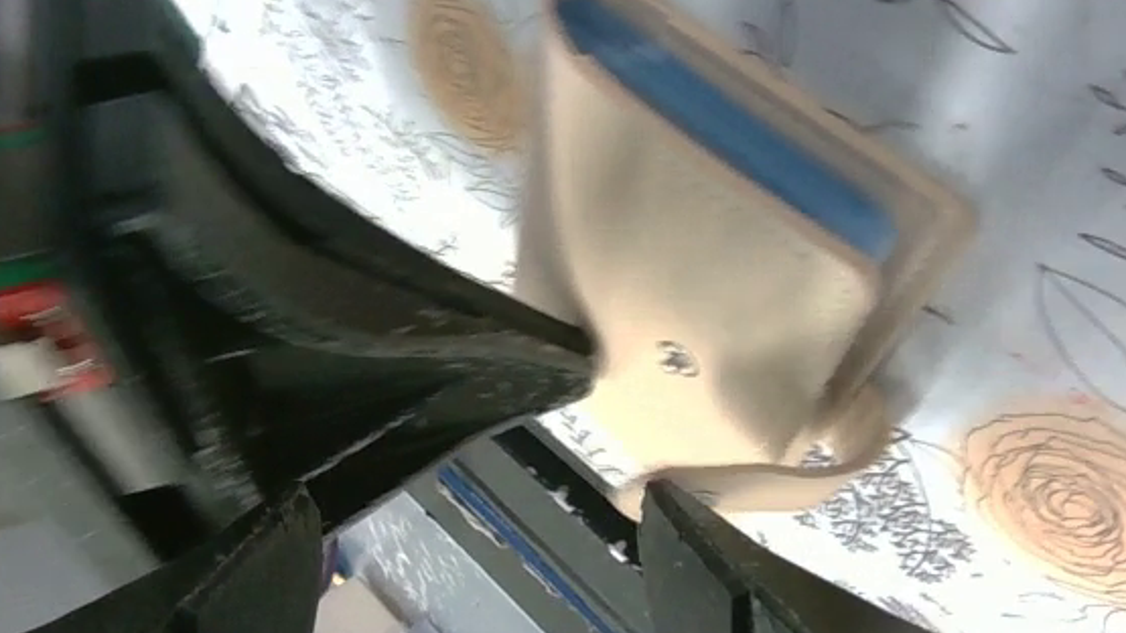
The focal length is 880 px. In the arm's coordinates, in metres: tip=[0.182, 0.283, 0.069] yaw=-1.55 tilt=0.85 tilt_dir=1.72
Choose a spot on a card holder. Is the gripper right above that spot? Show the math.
Card holder: pixel (743, 242)
Spot straight below the gripper: (669, 343)
Error right in the picture ≈ 0.009 m
Error up in the picture ≈ 0.035 m
Picture right, in the arm's axes = (cos(yaw), sin(yaw)) = (cos(-1.55), sin(-1.55)) = (0.021, -1.000)
Picture up, in the arm's axes = (-sin(yaw), cos(yaw)) = (1.000, 0.021)
Move = error right × picture right + error up × picture up = 0.009 × (0.021, -1.000) + 0.035 × (1.000, 0.021) = (0.035, -0.008) m
Target = tip + move = (0.182, 0.283) + (0.035, -0.008) = (0.217, 0.275) m
Length of the move = √(0.035² + (-0.008)²) = 0.036 m
Lined up (within 0.02 m)? 0.036 ≥ 0.02, so no
